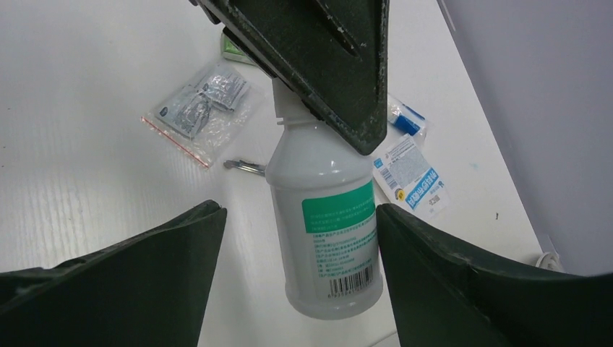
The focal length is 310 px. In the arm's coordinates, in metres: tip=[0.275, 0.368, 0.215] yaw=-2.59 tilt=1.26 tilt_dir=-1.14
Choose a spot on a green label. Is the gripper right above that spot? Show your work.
Green label: at (332, 212)
Spot straight below the gripper: (299, 210)
Gap right in the image: about -0.001 m
Gap up in the image: about -0.009 m
Image right, in the arm's axes = (cos(yaw), sin(yaw)) = (cos(-2.59), sin(-2.59)) = (-0.852, -0.524)
Image up, in the arm's axes = (-sin(yaw), cos(yaw)) = (0.524, -0.852)
Move = gap right * image right + gap up * image up = -0.001 * (-0.852, -0.524) + (-0.009) * (0.524, -0.852) = (-0.004, 0.008) m
Target = tip + move = (0.275, 0.368) + (-0.004, 0.008) = (0.271, 0.376) m
Length of the move = sqrt((-0.004)^2 + 0.008^2) = 0.009 m
Lined up (within 0.02 m)? 0.009 < 0.02, so yes
